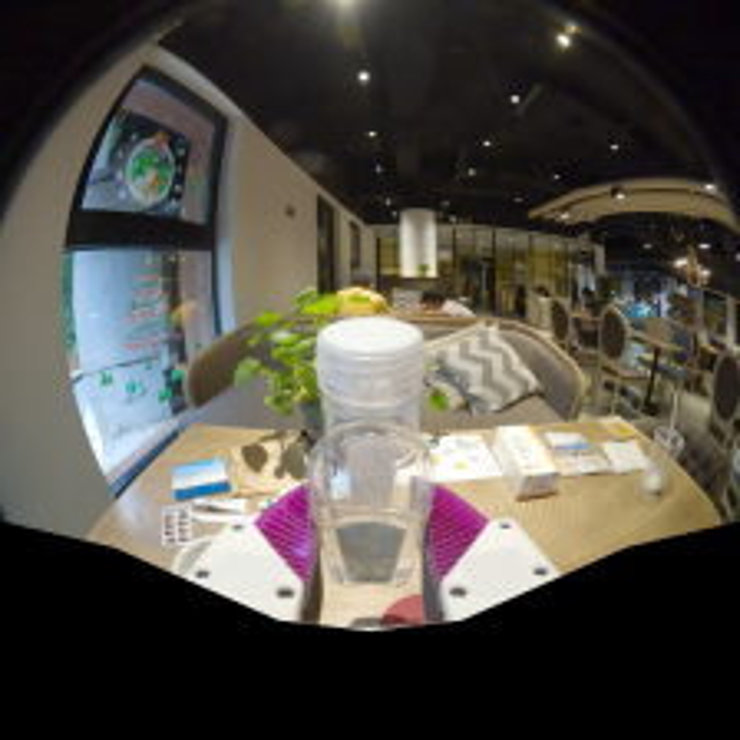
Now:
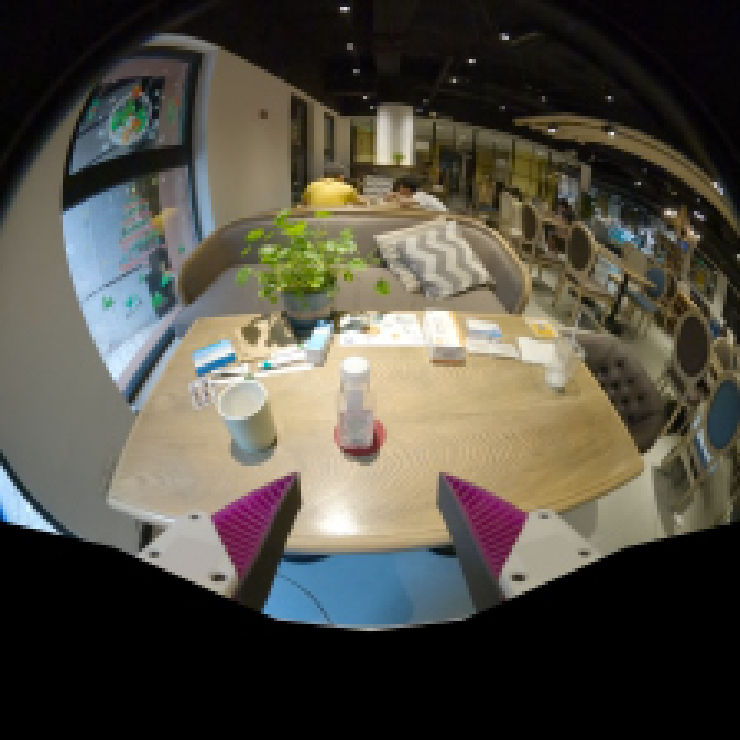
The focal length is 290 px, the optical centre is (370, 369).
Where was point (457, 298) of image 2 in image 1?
[507, 412]
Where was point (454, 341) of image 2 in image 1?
[546, 466]
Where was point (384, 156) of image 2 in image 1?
[410, 268]
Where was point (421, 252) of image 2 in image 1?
[464, 362]
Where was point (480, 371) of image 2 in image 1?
[578, 498]
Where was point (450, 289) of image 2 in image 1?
[499, 401]
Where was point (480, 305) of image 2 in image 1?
[534, 416]
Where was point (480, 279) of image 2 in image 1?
[530, 386]
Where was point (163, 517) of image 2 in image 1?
out of view
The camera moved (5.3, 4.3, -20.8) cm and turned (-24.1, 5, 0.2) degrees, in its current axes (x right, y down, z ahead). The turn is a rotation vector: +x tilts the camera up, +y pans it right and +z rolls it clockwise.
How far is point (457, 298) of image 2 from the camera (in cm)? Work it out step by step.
In image 1: (507, 412)
Lens distortion: too large to triangulate
Depth by eye ≈ 134.2 cm
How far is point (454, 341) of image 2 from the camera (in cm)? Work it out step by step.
In image 1: (546, 466)
Lens distortion: too large to triangulate
Depth by eye ≈ 63.0 cm
